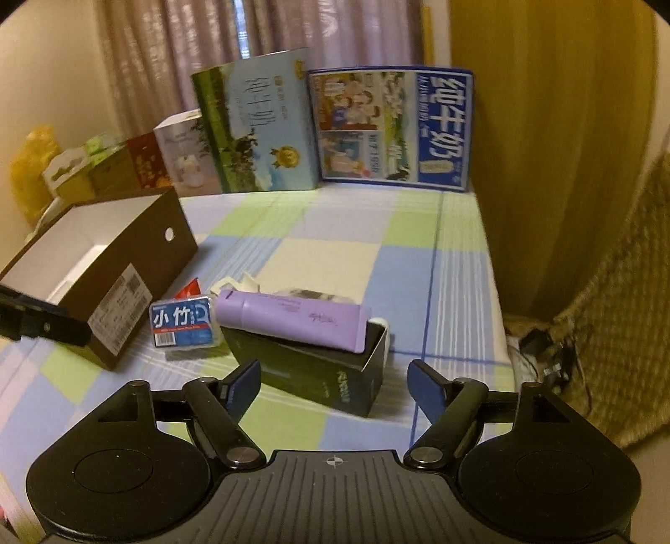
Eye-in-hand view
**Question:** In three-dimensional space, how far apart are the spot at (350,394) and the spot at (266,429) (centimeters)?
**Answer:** 8.8 centimeters.

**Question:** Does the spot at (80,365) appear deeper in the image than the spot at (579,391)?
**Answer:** No.

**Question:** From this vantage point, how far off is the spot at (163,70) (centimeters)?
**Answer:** 119.3 centimeters.

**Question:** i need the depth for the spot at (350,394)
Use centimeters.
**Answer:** 23.5 centimeters.

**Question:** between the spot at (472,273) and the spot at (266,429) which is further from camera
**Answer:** The spot at (472,273).

